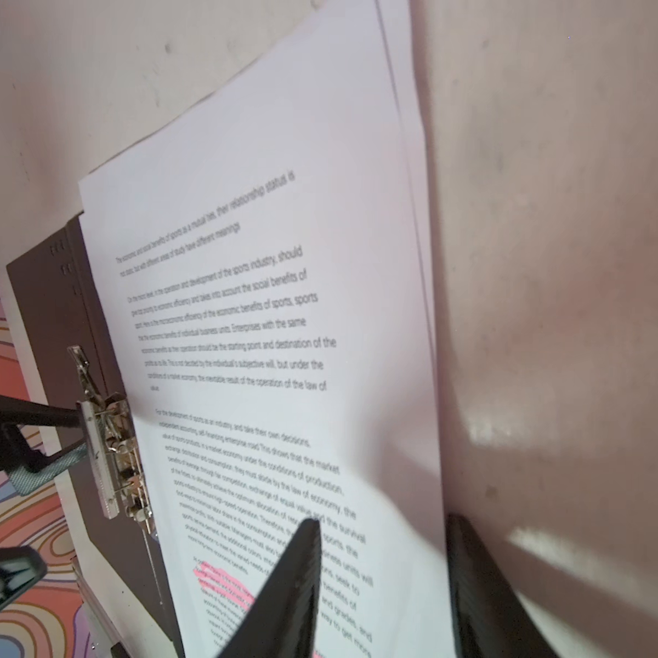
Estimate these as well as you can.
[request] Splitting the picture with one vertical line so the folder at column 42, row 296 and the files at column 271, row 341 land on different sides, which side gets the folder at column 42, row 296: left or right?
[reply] left
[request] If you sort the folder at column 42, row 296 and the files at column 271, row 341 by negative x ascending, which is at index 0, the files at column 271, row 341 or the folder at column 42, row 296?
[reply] the files
